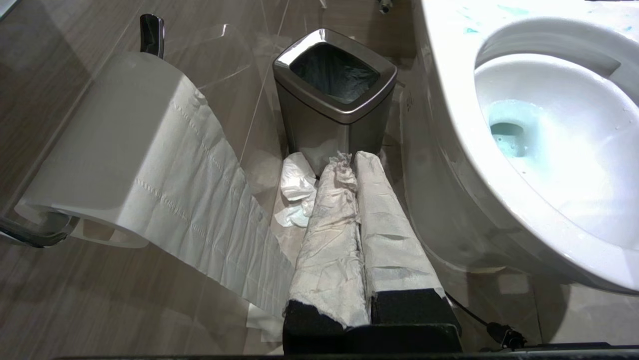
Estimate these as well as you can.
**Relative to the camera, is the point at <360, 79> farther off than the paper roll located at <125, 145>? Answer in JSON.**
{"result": true}

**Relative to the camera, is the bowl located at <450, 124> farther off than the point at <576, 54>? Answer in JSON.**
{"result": false}

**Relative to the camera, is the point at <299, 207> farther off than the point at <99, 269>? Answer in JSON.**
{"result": true}

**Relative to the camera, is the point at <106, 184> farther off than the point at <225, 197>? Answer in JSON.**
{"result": false}

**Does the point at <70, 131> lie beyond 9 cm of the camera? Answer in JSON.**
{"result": true}

